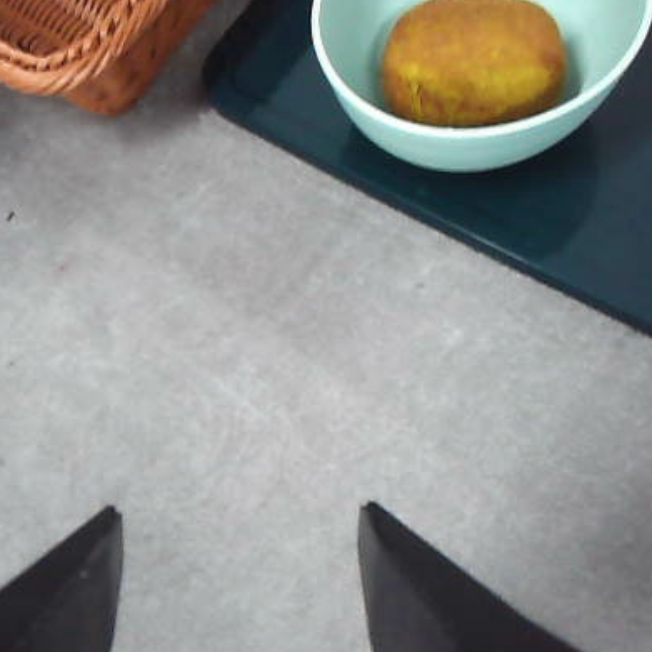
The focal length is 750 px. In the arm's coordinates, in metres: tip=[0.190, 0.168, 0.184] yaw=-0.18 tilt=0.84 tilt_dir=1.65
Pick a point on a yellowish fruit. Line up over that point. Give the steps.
Yellowish fruit: at (472, 60)
Spot straight below the gripper: (361, 623)
Error right in the image ≈ 0.061 m
Error up in the image ≈ 0.192 m
Image right, in the arm's axes = (cos(yaw), sin(yaw)) = (cos(-0.18), sin(-0.18)) = (0.984, -0.179)
Image up, in the arm's axes = (-sin(yaw), cos(yaw)) = (0.179, 0.984)
Move = error right · image right + error up · image up = 0.061 · (0.984, -0.179) + 0.192 · (0.179, 0.984) = (0.094, 0.178) m
Goal = tip + move = (0.190, 0.168) + (0.094, 0.178) = (0.284, 0.346) m
Length of the move = √(0.094² + 0.178²) = 0.201 m
Lined up to begin with (within 0.02 m)? 0.201 ≥ 0.02, so no
